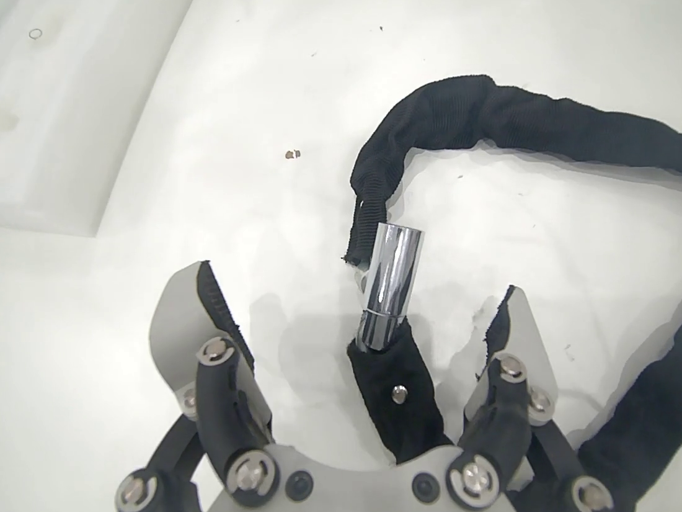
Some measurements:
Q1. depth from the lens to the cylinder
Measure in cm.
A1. Maybe 10.8cm.

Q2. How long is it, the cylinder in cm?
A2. I'd guess 4.7cm.

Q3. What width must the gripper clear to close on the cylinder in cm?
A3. I'd say 1.7cm.

